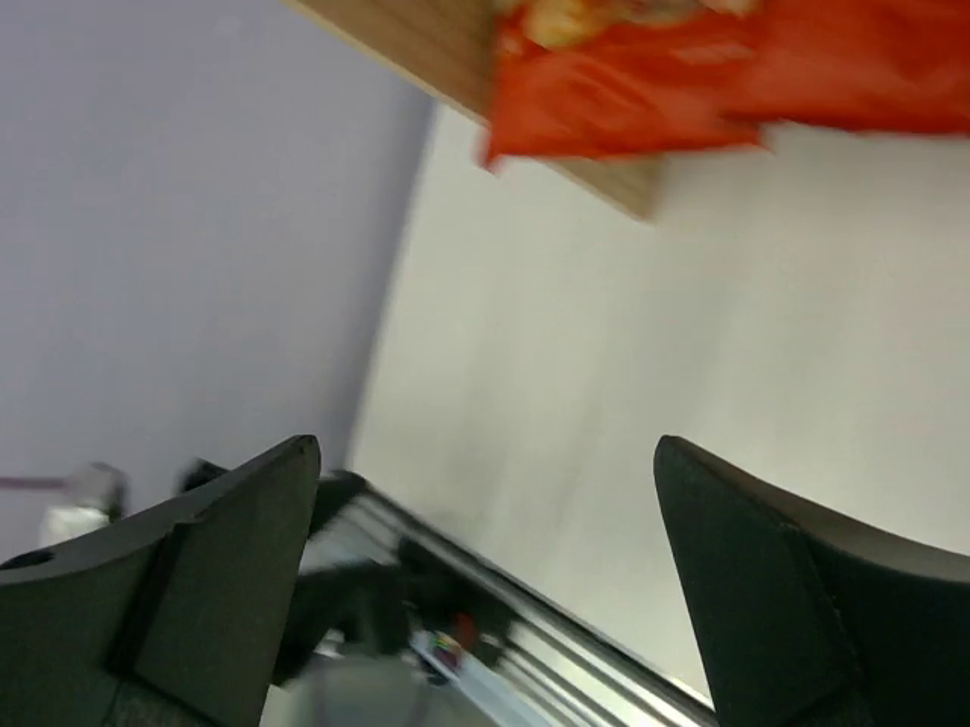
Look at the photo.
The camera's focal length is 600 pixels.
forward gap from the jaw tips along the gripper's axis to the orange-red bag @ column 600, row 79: 25.4 centimeters
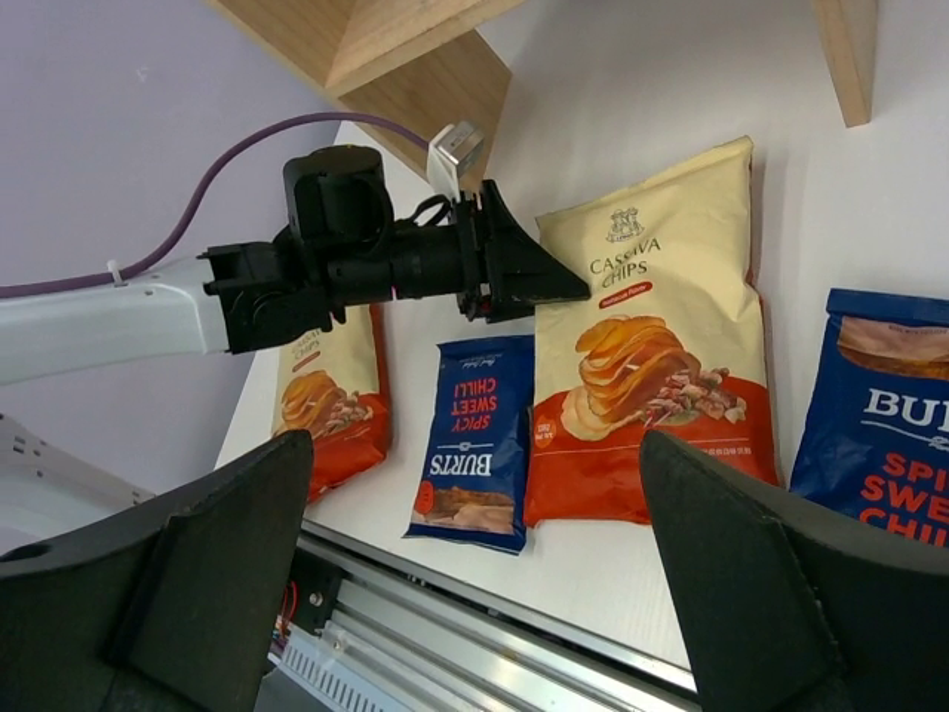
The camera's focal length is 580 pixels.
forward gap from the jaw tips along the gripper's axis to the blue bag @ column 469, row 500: 14.8 centimeters
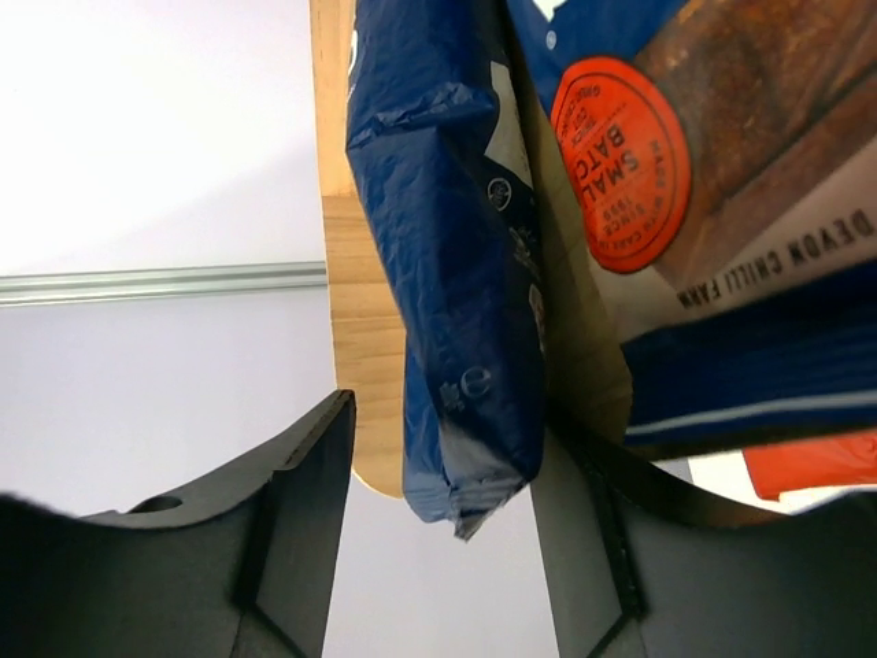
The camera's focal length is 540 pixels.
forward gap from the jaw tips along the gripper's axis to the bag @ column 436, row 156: 1.3 centimeters
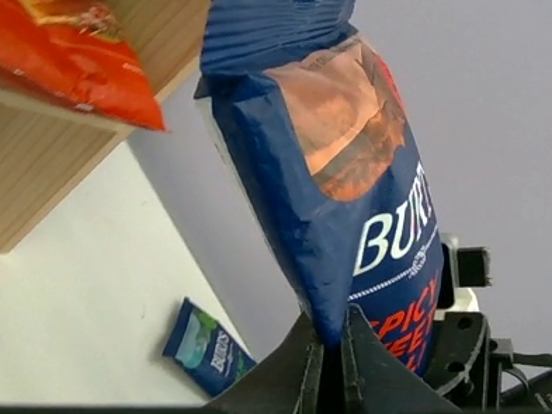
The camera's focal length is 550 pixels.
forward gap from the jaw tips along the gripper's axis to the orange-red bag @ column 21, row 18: 27.3 centimeters
